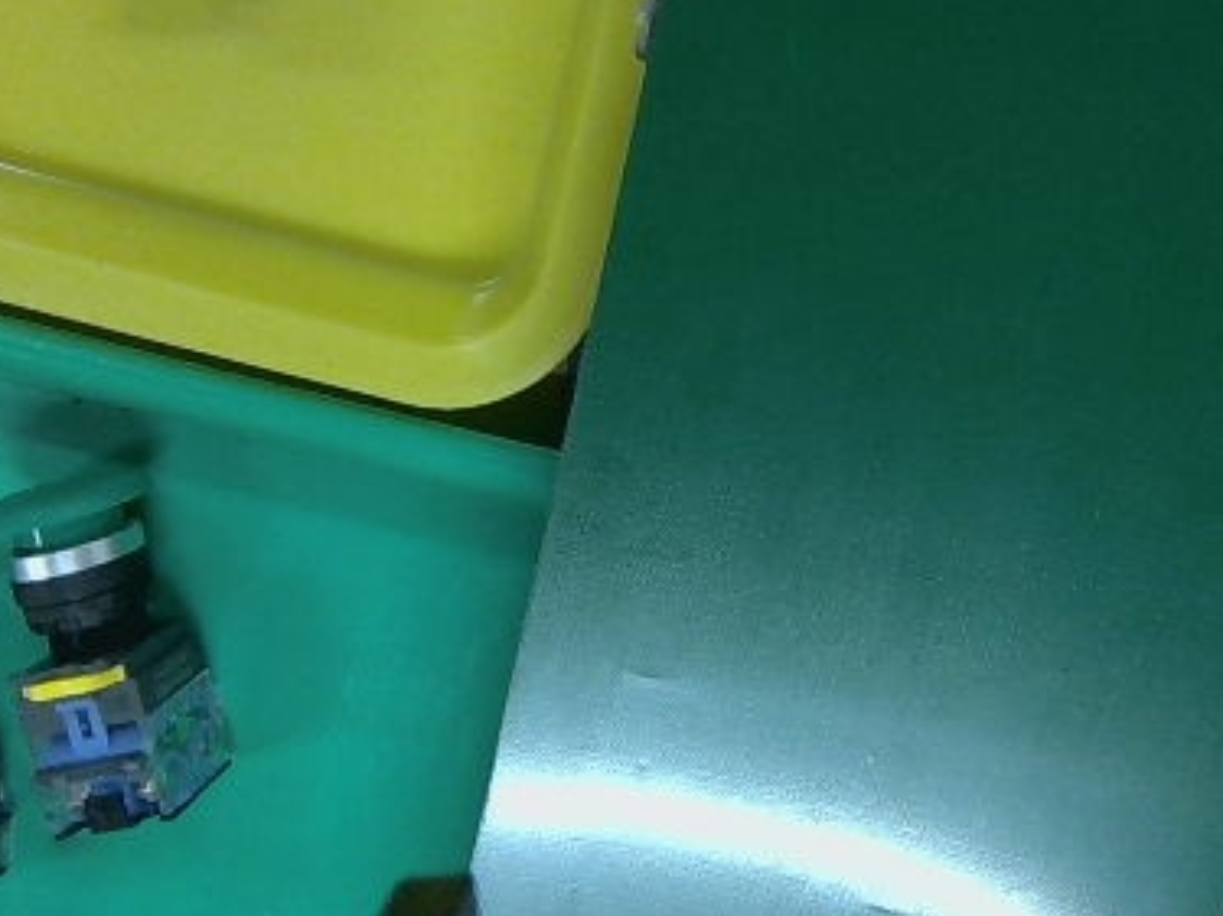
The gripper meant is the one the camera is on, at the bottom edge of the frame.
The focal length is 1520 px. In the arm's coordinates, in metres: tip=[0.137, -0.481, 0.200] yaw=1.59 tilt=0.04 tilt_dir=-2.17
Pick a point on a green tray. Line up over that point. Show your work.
Green tray: at (344, 549)
Where the gripper would land: (906, 593)
Gap right in the image ≈ -0.134 m
Gap up in the image ≈ -0.003 m
Image right, in the arm's axes = (cos(yaw), sin(yaw)) = (cos(1.59), sin(1.59)) = (-0.019, 1.000)
Image up, in the arm's axes = (-sin(yaw), cos(yaw)) = (-1.000, -0.019)
Move = gap right · image right + gap up · image up = -0.134 · (-0.019, 1.000) + (-0.003) · (-1.000, -0.019) = (0.006, -0.134) m
Goal = tip + move = (0.137, -0.481) + (0.006, -0.134) = (0.143, -0.615) m
Length of the move = √(0.006² + (-0.134)²) = 0.134 m
Lined up to begin with (within 0.02 m)? 0.134 ≥ 0.02, so no
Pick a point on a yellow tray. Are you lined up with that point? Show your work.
Yellow tray: at (324, 151)
Where the gripper would land: (906, 593)
Gap right in the image ≈ -0.132 m
Gap up in the image ≈ 0.092 m
Image right, in the arm's axes = (cos(yaw), sin(yaw)) = (cos(1.59), sin(1.59)) = (-0.019, 1.000)
Image up, in the arm's axes = (-sin(yaw), cos(yaw)) = (-1.000, -0.019)
Move = gap right · image right + gap up · image up = -0.132 · (-0.019, 1.000) + 0.092 · (-1.000, -0.019) = (-0.089, -0.134) m
Goal = tip + move = (0.137, -0.481) + (-0.089, -0.134) = (0.048, -0.615) m
Length of the move = √((-0.089)² + (-0.134)²) = 0.161 m
Lined up (within 0.02 m)? 0.161 ≥ 0.02, so no
